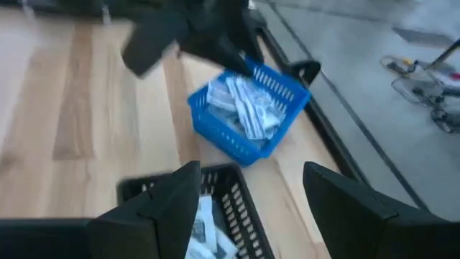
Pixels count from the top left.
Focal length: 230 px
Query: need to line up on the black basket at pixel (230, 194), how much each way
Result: Left by 1.0 cm and down by 8.9 cm
